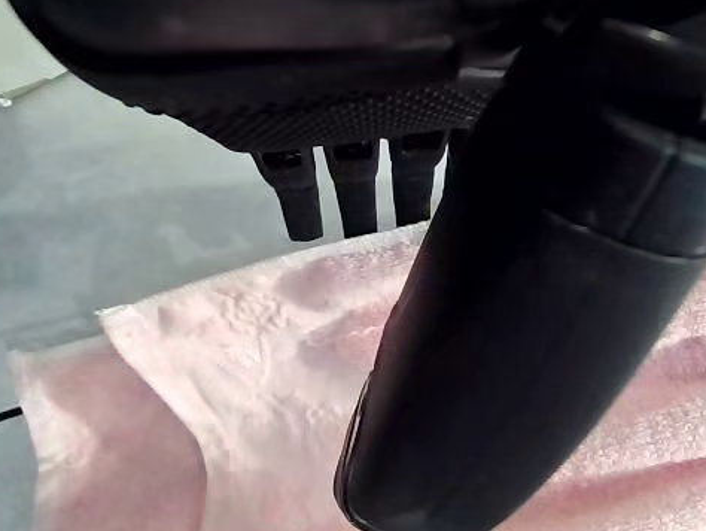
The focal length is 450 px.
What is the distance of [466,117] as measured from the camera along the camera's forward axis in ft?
0.24

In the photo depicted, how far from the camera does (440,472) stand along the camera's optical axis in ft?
0.21

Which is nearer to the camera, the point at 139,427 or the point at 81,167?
the point at 139,427

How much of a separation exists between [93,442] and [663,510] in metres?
0.29

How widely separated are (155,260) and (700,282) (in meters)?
0.31

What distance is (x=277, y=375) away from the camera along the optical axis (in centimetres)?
23.7

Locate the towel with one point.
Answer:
(611, 495)

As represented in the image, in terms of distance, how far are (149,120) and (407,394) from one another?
1.015ft

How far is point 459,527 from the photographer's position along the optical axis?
2.76 inches

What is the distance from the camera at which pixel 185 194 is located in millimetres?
306

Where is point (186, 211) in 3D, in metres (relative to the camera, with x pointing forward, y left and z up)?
(0.306, 0.107, 0.035)

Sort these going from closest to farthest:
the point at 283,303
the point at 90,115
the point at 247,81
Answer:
the point at 247,81 → the point at 283,303 → the point at 90,115

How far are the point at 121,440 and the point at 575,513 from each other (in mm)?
237

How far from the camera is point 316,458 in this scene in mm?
223

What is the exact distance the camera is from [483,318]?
52 mm

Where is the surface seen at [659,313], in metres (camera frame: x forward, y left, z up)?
(0.048, -0.035, -0.006)

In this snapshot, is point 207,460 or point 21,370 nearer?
point 207,460

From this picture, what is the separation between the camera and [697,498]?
0.16m
